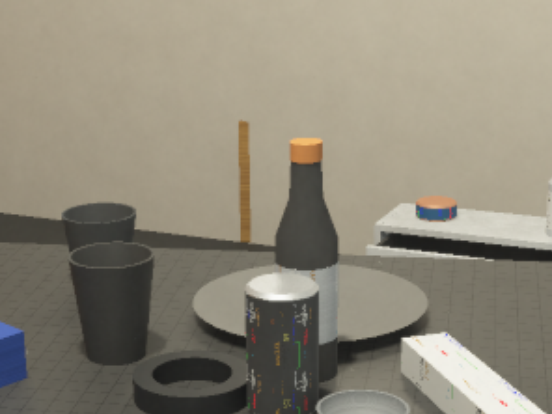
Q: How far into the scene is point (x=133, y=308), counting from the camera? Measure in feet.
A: 4.3 ft.
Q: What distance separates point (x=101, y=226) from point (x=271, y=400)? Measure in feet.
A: Close to 1.3 ft.
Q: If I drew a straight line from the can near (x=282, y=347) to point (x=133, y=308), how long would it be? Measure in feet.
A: They're about 0.7 ft apart.
